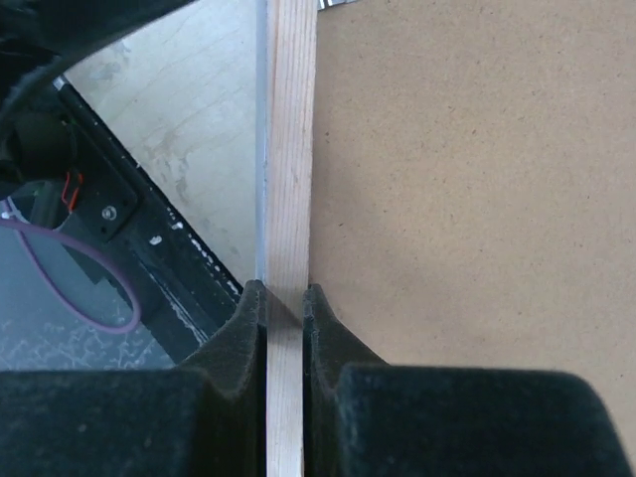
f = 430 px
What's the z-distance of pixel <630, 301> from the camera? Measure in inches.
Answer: Around 11.1 in.
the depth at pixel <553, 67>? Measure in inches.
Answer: Somewhere near 10.6 in.
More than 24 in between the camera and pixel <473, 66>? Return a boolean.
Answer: False
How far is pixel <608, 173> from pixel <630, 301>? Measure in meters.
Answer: The distance is about 0.083 m.
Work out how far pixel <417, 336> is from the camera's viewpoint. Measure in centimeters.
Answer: Depth: 32.0 cm.
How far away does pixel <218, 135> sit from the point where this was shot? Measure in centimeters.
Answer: Its depth is about 35.2 cm.
